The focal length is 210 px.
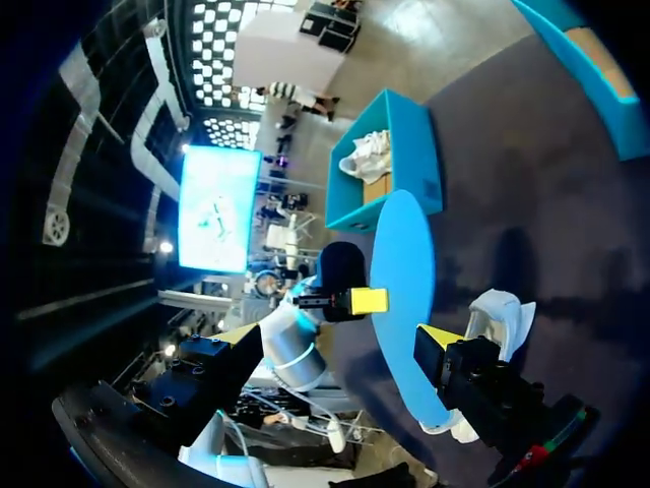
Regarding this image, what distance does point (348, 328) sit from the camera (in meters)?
0.792

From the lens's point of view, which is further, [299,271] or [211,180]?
[299,271]

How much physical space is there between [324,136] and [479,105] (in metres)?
4.365

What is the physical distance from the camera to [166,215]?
178.87 inches

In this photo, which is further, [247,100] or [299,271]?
[247,100]

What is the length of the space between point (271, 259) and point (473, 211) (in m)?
3.299

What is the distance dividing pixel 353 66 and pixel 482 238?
442.4cm

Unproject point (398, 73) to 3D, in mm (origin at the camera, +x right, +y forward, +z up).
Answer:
(685, 1777, 2034)

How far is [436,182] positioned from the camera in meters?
0.422

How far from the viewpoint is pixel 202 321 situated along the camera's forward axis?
5354mm

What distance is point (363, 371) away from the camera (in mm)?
660

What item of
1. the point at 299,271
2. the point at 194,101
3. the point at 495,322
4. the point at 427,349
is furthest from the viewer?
the point at 194,101

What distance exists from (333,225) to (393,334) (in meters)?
0.485

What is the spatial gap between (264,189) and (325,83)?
3295 mm

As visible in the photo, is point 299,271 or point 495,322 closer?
point 495,322

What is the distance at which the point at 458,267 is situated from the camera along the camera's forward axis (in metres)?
0.376

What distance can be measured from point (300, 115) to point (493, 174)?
23.281 feet

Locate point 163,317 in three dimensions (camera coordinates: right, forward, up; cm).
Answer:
(-515.4, 444.3, -197.7)

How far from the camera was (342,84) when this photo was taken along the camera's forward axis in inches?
136.08

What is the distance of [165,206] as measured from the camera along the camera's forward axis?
4.454 meters

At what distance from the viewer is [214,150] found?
1.281 m

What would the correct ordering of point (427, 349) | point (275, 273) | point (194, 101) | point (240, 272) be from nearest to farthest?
point (427, 349), point (240, 272), point (275, 273), point (194, 101)

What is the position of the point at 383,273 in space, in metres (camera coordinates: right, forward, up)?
(0.042, 0.201, -0.023)
